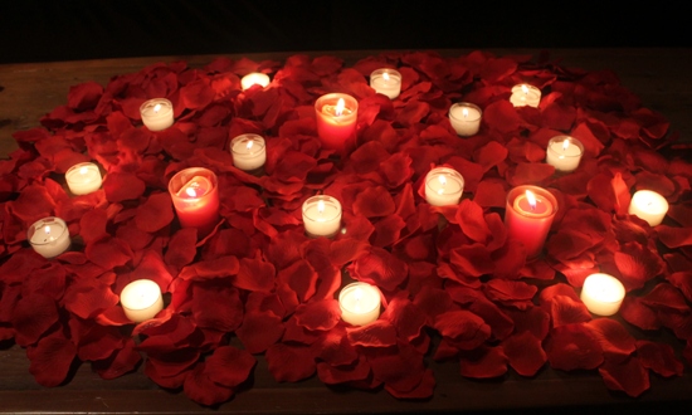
the depth at the lit candle near (530, 216)? Answer: 785 millimetres from the camera.
Let me know the depth of the white candle cup near (141, 299). Answer: Approximately 778 millimetres.
How far do you reckon the red rose petal near (625, 376) is from the lit candle near (530, 216)? Answer: It's about 162 millimetres.
Along the viewing direction, how far away is the red rose petal near (625, 376)? Answer: It's 731 millimetres away.
Find the distance between pixel (424, 313) and the camera. Answer: Depth: 764 millimetres.
